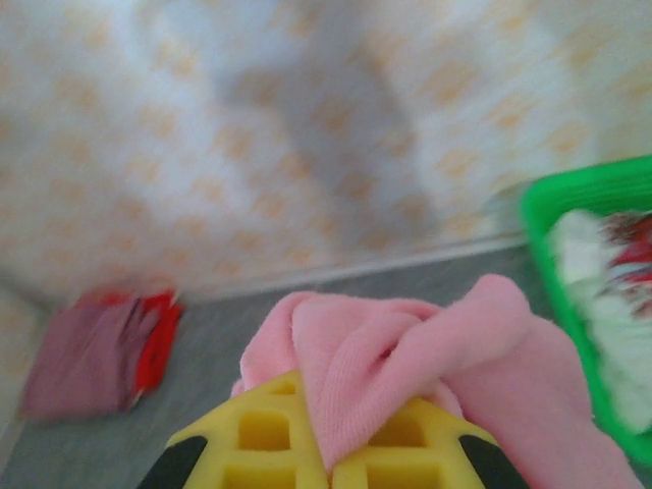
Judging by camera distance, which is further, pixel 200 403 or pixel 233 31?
pixel 200 403

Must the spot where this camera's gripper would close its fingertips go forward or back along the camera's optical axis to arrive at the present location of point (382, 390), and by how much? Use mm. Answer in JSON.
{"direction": "back", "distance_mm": 25}

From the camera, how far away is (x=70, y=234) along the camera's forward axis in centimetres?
68.2

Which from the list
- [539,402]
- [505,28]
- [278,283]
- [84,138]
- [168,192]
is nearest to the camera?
[539,402]

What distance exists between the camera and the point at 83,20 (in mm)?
417

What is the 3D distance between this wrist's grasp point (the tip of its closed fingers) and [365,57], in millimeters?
425

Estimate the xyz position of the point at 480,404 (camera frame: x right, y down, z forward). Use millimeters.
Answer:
(32, 35, 85)

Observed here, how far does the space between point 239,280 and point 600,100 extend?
2.051 feet

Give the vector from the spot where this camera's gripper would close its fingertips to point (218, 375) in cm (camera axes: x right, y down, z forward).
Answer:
(-18.3, 18.4, 55.5)

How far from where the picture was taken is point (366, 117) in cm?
50.0

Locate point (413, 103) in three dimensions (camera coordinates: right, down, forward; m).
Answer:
(0.101, -0.168, 0.483)

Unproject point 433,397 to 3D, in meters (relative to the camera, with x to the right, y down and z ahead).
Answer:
(0.020, 0.030, 0.077)

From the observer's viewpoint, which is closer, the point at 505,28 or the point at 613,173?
the point at 505,28

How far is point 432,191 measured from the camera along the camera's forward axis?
58.9 cm

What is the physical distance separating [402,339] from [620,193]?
2.047 feet

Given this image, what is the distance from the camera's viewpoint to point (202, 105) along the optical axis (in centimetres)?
49.1

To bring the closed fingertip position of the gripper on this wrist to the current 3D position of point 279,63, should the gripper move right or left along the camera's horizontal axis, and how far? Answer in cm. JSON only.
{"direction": "left", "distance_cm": 5.8}

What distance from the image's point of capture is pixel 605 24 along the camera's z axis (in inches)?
16.11

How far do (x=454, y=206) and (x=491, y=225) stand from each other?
8.0cm

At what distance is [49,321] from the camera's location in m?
0.775

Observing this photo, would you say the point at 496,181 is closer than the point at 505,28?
No

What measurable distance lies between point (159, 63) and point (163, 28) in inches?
1.66

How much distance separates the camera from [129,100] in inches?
19.18

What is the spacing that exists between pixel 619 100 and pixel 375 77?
0.974ft

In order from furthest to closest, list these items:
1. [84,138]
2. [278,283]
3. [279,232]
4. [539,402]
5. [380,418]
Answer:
[278,283]
[279,232]
[84,138]
[539,402]
[380,418]

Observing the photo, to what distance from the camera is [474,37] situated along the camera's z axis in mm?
422

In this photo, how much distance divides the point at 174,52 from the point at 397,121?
0.896 ft
